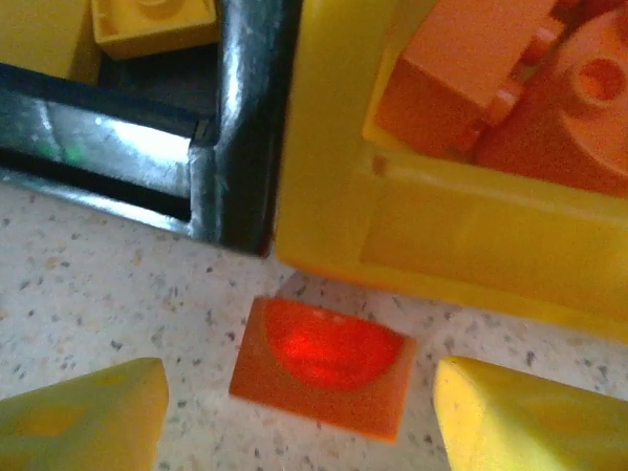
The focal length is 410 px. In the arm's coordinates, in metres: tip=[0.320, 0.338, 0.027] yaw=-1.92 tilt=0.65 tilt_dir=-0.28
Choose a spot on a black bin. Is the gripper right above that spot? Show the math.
Black bin: at (245, 129)
Going straight down, the gripper lands at: (300, 380)
Offset right in the picture ≈ -0.005 m
Offset up in the picture ≈ 0.041 m
Picture right, in the arm's axes = (cos(yaw), sin(yaw)) = (cos(-1.92), sin(-1.92)) = (-0.342, -0.940)
Picture up, in the arm's axes = (-sin(yaw), cos(yaw)) = (0.940, -0.342)
Move = offset right * picture right + offset up * picture up = -0.005 * (-0.342, -0.940) + 0.041 * (0.940, -0.342) = (0.040, -0.009) m
Goal = tip + move = (0.320, 0.338) + (0.040, -0.009) = (0.360, 0.329) m
Distance to move = sqrt(0.040^2 + (-0.009)^2) = 0.041 m
Lined up (within 0.02 m)? 0.041 >= 0.02, so no
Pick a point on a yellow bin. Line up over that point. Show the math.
Yellow bin: at (460, 234)
Going straight down, the gripper lands at: (300, 380)
Offset right in the picture ≈ 0.027 m
Offset up in the picture ≈ 0.028 m
Picture right, in the arm's axes = (cos(yaw), sin(yaw)) = (cos(-1.92), sin(-1.92)) = (-0.342, -0.940)
Picture up, in the arm's axes = (-sin(yaw), cos(yaw)) = (0.940, -0.342)
Move = offset right * picture right + offset up * picture up = 0.027 * (-0.342, -0.940) + 0.028 * (0.940, -0.342) = (0.017, -0.035) m
Goal = tip + move = (0.320, 0.338) + (0.017, -0.035) = (0.337, 0.303) m
Distance to move = sqrt(0.017^2 + (-0.035)^2) = 0.039 m
Lined up before moving (within 0.02 m)? 0.039 >= 0.02, so no
